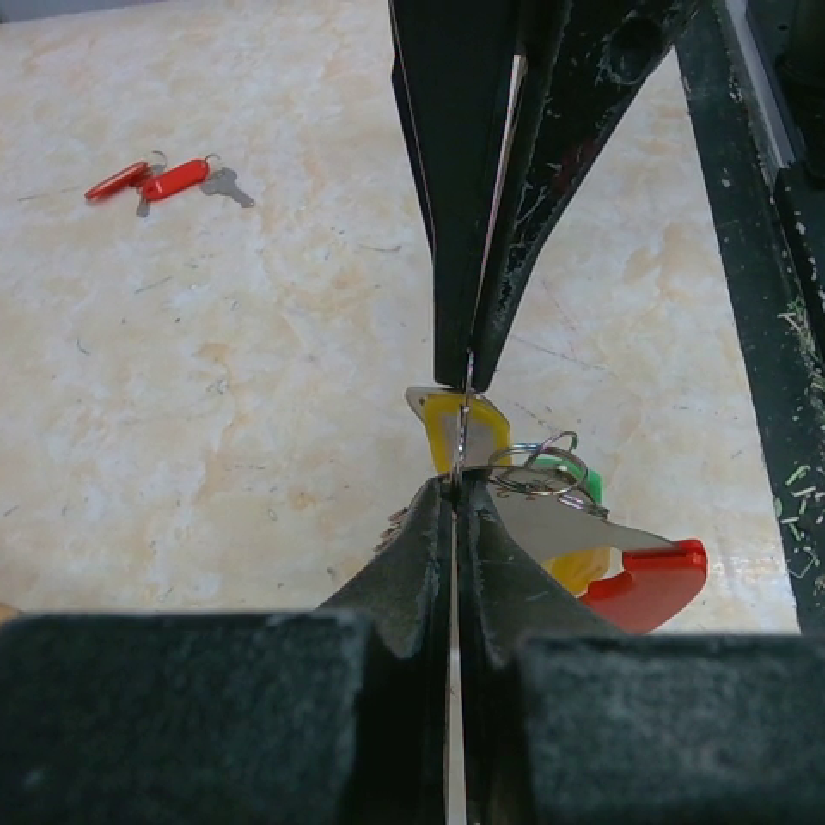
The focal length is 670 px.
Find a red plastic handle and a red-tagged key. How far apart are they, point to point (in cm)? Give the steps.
Red plastic handle: pixel (191, 172), depth ≈ 45.9 cm
Red-tagged key: pixel (129, 176), depth ≈ 46.6 cm
Offset in the image plane ≈ 4.6 cm
Depth offset = 46.6 − 45.9 = 0.7 cm
Total distance = √(offset in the image plane² + depth offset²) = √(4.6² + 0.7²) = 4.7 cm
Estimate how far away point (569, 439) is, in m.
0.309
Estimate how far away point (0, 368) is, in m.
0.389
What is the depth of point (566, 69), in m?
0.102
